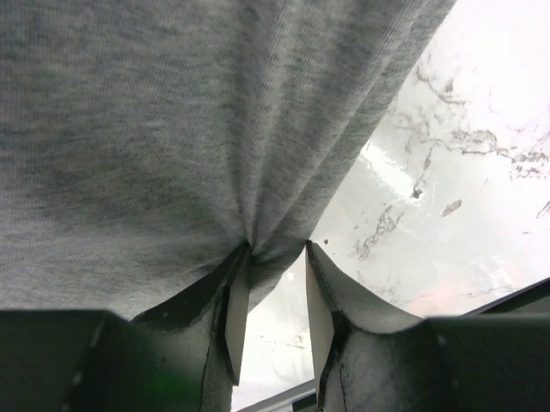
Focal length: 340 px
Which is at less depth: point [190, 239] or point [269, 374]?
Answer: Point [190, 239].
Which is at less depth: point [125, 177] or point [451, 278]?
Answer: Point [125, 177].
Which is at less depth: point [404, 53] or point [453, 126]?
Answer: Point [404, 53].
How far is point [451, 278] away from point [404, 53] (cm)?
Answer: About 16.0cm.
